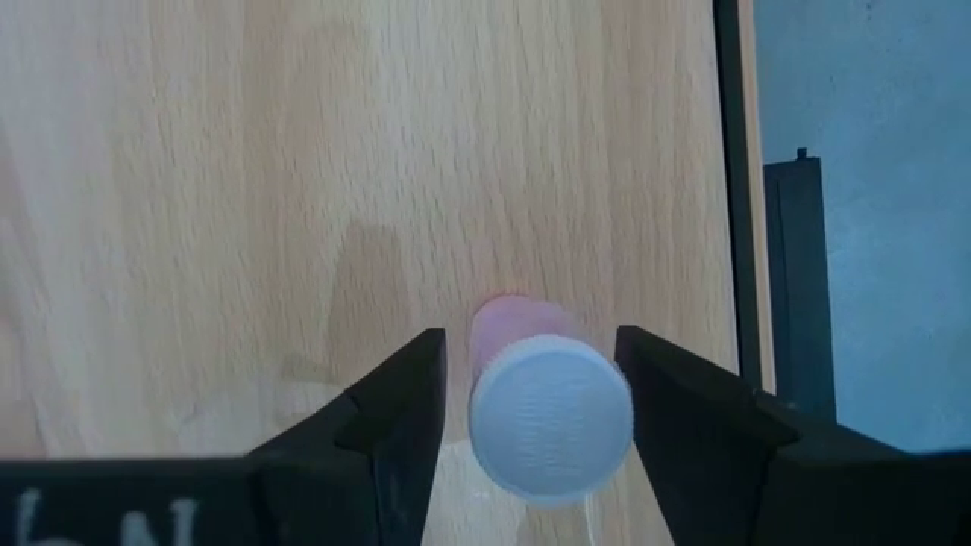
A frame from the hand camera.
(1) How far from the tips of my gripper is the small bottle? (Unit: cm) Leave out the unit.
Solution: 3.6
